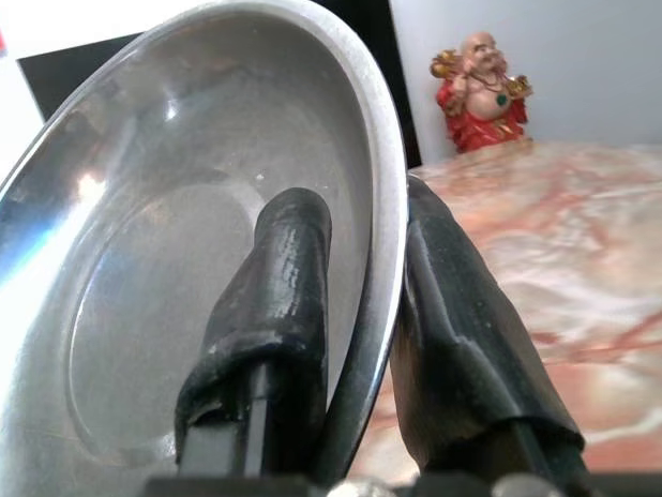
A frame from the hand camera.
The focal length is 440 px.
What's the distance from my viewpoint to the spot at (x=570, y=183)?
about 64.3 cm
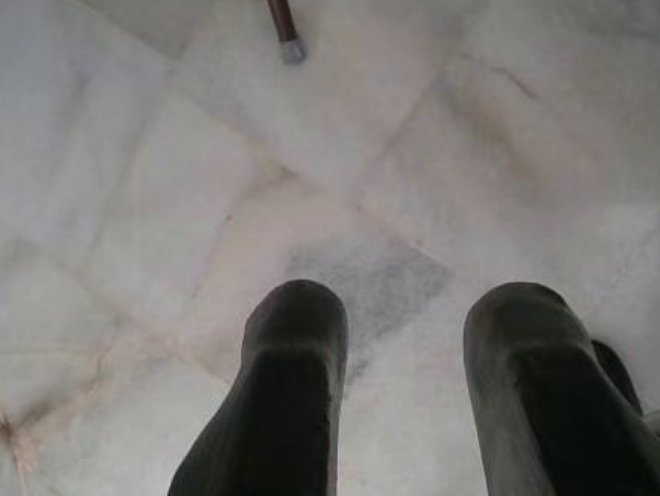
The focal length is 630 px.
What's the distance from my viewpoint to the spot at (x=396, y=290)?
about 65.0 cm
